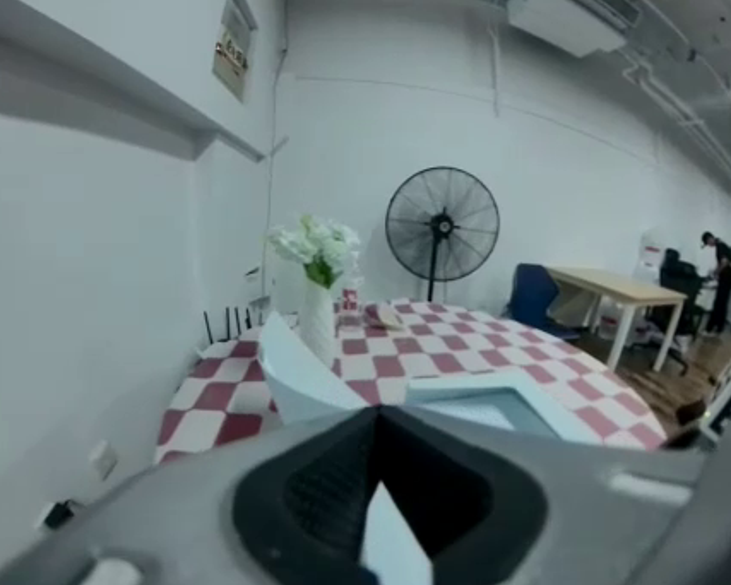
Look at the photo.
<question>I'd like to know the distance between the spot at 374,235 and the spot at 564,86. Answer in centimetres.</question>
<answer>Roughly 232.3cm.</answer>
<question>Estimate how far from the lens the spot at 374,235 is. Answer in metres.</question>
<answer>Roughly 1.879m.</answer>
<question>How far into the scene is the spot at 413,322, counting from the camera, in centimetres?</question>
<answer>Roughly 80.6cm.</answer>
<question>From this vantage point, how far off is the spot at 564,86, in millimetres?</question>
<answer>Roughly 1608mm.</answer>
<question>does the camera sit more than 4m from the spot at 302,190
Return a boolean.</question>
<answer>False</answer>
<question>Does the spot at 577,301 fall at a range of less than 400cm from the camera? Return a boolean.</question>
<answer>True</answer>
